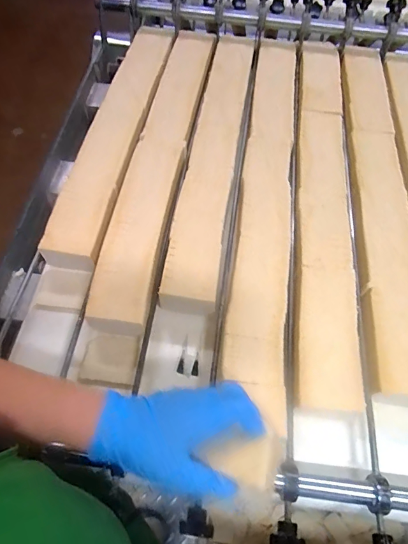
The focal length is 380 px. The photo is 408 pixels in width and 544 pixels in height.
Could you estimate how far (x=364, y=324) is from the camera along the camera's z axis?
511 millimetres

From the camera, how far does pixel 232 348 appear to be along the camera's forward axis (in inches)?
18.61

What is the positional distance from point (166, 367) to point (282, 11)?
947 millimetres

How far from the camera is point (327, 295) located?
1.666ft

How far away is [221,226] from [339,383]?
0.891 feet

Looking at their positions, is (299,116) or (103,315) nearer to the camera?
(103,315)

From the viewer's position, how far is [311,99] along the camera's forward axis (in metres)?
0.72

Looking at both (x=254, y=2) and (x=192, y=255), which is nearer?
(x=192, y=255)

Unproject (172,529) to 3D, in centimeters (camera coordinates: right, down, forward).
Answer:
(-9.7, 78.9, 115.3)

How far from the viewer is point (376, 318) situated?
0.50 metres

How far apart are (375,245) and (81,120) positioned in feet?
2.01

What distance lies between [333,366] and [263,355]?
0.08m

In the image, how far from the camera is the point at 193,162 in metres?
0.64

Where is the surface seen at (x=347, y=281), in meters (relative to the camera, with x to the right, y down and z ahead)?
(0.199, 0.014, 0.523)

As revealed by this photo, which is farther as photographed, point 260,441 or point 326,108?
point 326,108

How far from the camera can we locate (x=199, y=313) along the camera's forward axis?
0.55 m

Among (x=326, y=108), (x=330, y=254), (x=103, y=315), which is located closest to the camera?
(x=103, y=315)

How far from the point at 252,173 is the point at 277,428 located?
39.4 centimetres

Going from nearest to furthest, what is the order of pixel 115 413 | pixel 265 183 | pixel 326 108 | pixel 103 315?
pixel 115 413 < pixel 103 315 < pixel 265 183 < pixel 326 108

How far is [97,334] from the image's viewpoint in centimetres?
52.9

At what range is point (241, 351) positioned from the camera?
47.0 cm

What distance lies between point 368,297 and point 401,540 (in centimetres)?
112.5

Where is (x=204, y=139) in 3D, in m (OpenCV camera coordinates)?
(0.002, -0.233, 0.665)
